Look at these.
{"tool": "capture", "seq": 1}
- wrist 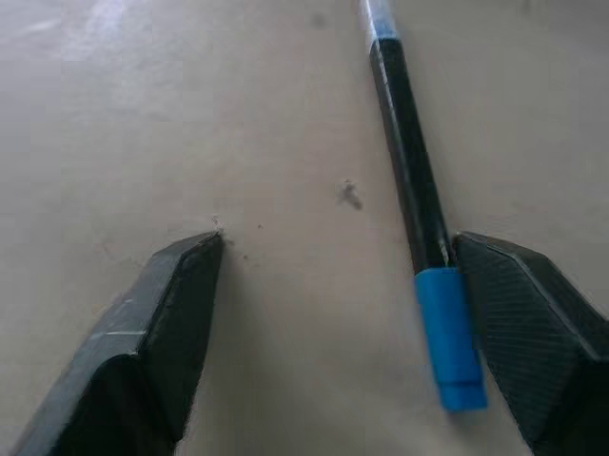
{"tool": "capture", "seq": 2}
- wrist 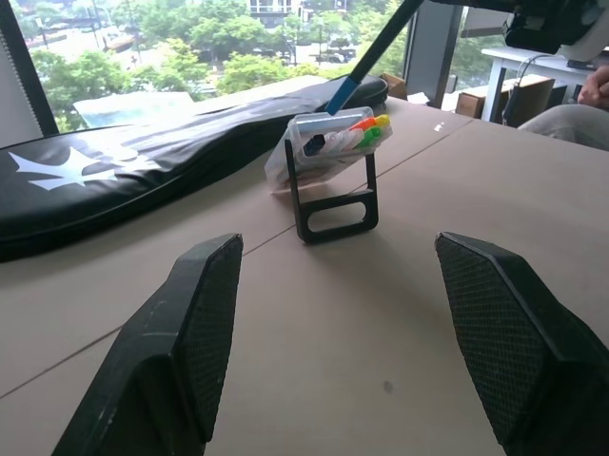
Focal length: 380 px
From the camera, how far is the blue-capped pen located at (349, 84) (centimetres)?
28.3
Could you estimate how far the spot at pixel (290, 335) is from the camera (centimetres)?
23.8
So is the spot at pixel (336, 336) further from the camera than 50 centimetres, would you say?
No.
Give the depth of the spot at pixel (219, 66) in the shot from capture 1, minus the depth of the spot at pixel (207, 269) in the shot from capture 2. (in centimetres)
4.7
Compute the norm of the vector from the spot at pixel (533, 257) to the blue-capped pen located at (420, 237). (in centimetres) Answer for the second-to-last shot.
2.7
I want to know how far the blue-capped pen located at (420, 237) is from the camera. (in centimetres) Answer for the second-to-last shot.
9.6
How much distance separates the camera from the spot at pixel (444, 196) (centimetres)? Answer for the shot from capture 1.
10.6
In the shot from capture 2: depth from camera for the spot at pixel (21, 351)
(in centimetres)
21.9
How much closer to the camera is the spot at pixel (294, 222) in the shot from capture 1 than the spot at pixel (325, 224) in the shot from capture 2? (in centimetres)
23.7
